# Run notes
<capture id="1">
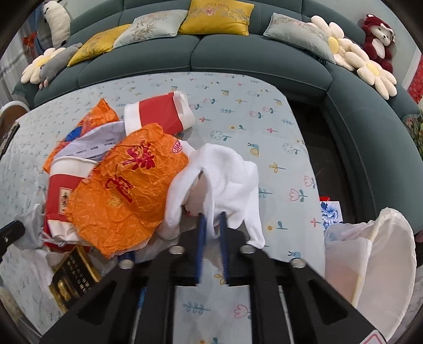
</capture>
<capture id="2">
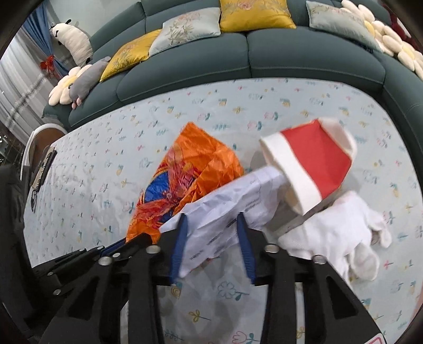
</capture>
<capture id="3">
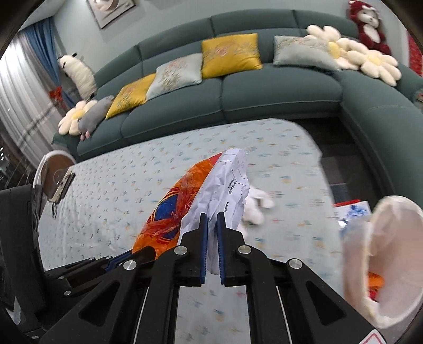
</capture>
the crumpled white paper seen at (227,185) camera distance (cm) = 14.5
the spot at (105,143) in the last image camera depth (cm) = 101.5
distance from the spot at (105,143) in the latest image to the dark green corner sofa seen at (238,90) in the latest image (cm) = 98.7
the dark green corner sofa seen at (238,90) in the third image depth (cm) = 75.6
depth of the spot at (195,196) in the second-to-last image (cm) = 13.7
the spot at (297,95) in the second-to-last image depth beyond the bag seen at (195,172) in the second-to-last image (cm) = 5.1
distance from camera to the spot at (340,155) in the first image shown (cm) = 58.5
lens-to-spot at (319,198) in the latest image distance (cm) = 24.7
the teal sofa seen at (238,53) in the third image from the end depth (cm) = 55.4
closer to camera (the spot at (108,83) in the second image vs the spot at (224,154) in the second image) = spot at (224,154) in the second image
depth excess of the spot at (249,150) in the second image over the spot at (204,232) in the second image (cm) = 6.6
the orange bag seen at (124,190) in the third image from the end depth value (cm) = 13.1
